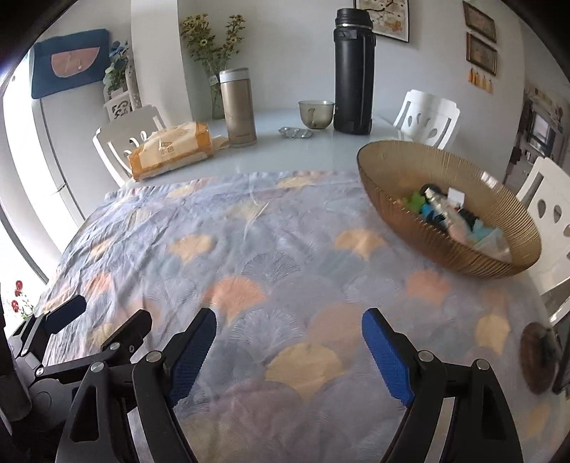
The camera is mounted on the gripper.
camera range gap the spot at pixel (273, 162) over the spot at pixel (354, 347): 23.5 cm.
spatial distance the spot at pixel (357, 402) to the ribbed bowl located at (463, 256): 13.3 cm.
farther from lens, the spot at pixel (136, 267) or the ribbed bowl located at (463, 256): The spot at pixel (136, 267).
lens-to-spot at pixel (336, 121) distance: 53.2 cm.
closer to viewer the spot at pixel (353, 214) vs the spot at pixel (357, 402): The spot at pixel (357, 402).
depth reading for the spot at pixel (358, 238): 23.3 cm.
